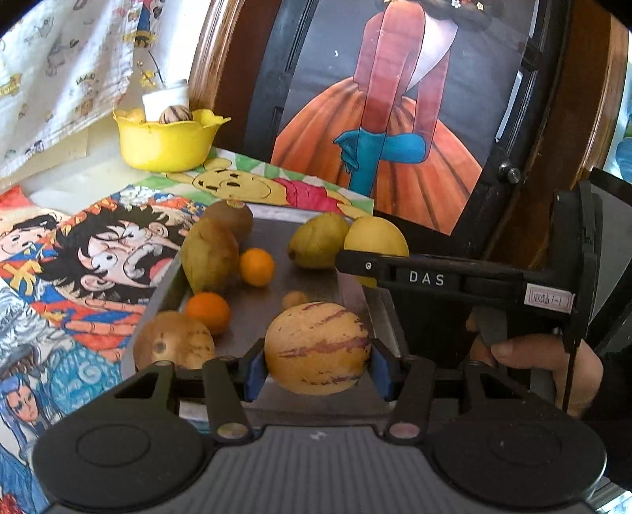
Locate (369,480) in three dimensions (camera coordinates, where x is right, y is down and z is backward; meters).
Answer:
(0.009, 0.038, -0.044)

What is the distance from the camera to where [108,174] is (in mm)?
376

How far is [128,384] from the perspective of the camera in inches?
2.88

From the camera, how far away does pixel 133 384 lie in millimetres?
74

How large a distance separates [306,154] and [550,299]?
0.75 metres

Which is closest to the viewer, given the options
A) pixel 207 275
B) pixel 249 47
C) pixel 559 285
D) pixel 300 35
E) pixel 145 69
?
pixel 559 285

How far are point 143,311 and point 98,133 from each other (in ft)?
1.41

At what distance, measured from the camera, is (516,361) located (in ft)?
0.49

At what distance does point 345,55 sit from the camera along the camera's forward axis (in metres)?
0.61

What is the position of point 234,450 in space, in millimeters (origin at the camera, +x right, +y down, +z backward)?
(-18, 37, -52)

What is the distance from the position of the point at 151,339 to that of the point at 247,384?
85 mm

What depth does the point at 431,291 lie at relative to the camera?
154mm

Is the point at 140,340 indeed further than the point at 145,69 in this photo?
No

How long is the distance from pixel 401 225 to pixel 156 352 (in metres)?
0.82

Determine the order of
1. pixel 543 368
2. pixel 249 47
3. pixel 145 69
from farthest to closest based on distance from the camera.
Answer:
pixel 249 47
pixel 145 69
pixel 543 368

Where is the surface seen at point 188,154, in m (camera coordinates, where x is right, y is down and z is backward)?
(-0.212, -0.195, -0.417)

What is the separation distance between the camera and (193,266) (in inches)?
8.64

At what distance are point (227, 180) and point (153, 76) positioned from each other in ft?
0.84

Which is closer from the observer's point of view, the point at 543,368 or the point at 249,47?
the point at 543,368

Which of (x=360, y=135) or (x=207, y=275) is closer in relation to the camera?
(x=207, y=275)

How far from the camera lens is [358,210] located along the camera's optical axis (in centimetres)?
51.7

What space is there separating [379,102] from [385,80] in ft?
0.22

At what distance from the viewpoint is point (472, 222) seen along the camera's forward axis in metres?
0.82
